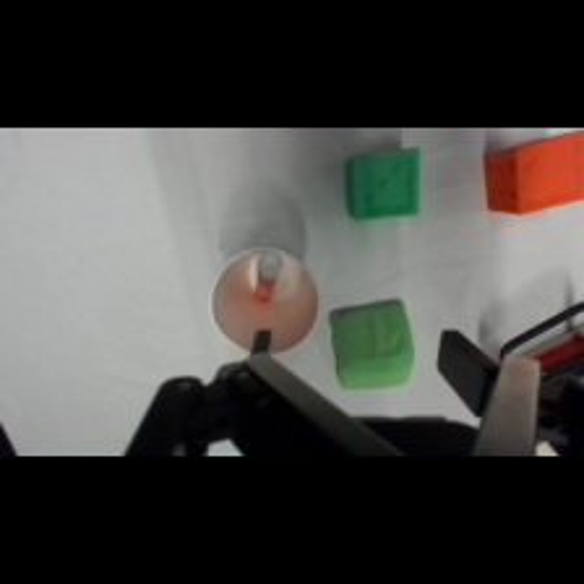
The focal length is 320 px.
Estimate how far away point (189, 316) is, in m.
0.37
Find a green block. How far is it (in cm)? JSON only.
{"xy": [379, 186], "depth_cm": 27.3}
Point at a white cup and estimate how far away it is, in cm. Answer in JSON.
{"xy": [290, 314], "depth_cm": 30.7}
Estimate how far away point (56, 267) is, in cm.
36.0
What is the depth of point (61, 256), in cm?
35.7
